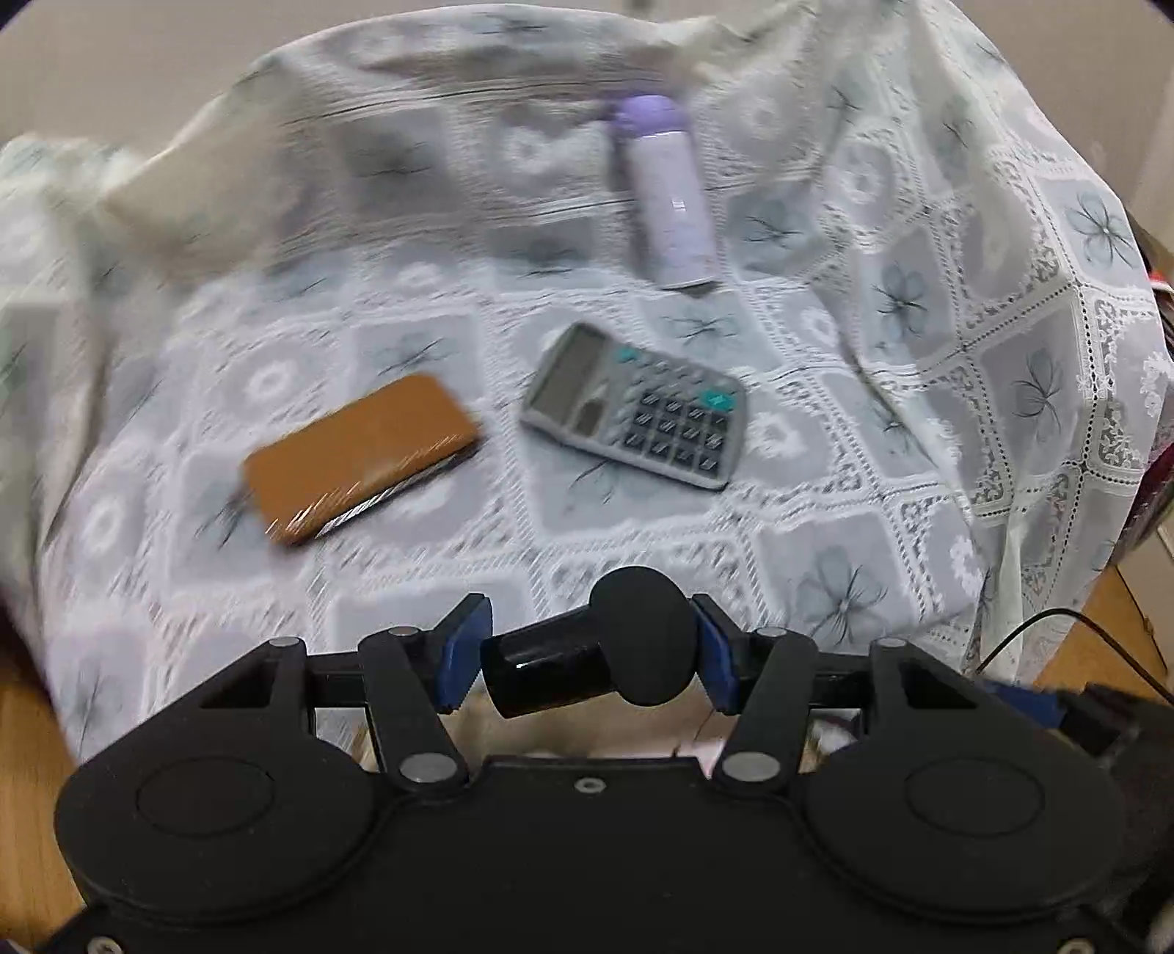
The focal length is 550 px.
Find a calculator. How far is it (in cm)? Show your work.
Pixel: (646, 409)
Opposite edges: (538, 369), (742, 444)
Size in pixels = √((742 - 538)² + (444 - 369)²) = 217 px
Physical size ≈ 14.8 cm
Depth = focal length · physical size / size in pixels = 550 · 14.8 / 217 = 37.5 cm
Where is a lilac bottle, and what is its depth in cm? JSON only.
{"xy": [650, 124], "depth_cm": 40.8}
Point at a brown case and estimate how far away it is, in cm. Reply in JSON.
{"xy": [405, 432], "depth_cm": 32.9}
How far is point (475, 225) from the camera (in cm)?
46.2
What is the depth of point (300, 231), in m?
0.433
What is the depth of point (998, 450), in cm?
34.1
